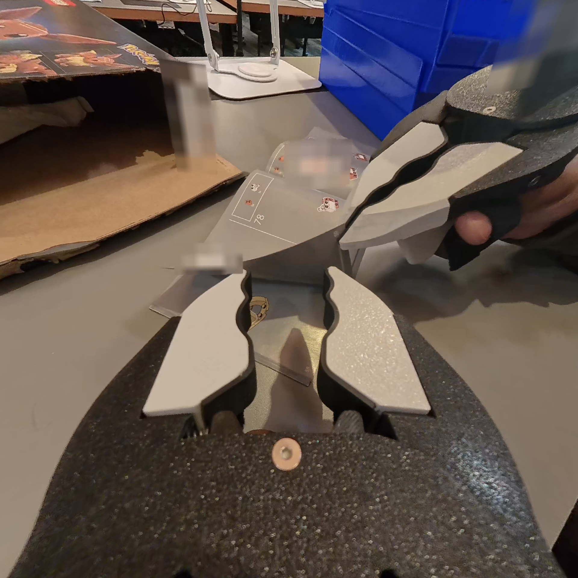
the booklet at x=282, y=332 depth:
17.9 cm
point x=340, y=197 depth value:
25.4 cm
point x=294, y=333 range from camera:
18.0 cm
sensor-to-point x=251, y=393 distance:
7.6 cm
point x=503, y=262 distance to camera:
25.8 cm
deeper of point x=434, y=409 and point x=296, y=304:
Point x=296, y=304
Distance (the booklet at x=282, y=332, point x=503, y=262):
25.3 cm
point x=340, y=197 → point x=251, y=393 length:
22.9 cm
